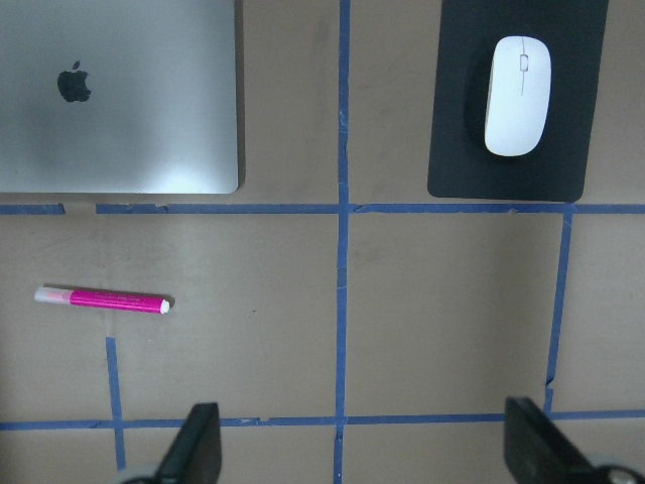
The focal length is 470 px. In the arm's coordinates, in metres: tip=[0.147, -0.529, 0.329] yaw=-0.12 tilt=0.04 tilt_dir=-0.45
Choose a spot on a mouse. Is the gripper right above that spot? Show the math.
Mouse: at (520, 70)
Where the gripper would land: (325, 257)
Error right in the picture ~ 0.189 m
Error up in the picture ~ 0.181 m
Picture right, in the arm's axes = (cos(yaw), sin(yaw)) = (cos(-0.12), sin(-0.12)) = (0.993, -0.120)
Picture up, in the arm's axes = (-sin(yaw), cos(yaw)) = (0.120, 0.993)
Move = error right * picture right + error up * picture up = 0.189 * (0.993, -0.120) + 0.181 * (0.120, 0.993) = (0.209, 0.157) m
Target = tip + move = (0.147, -0.529) + (0.209, 0.157) = (0.356, -0.372) m
Distance to move = sqrt(0.209**2 + 0.157**2) = 0.261 m
Lined up (within 0.02 m)? 0.261 >= 0.02, so no
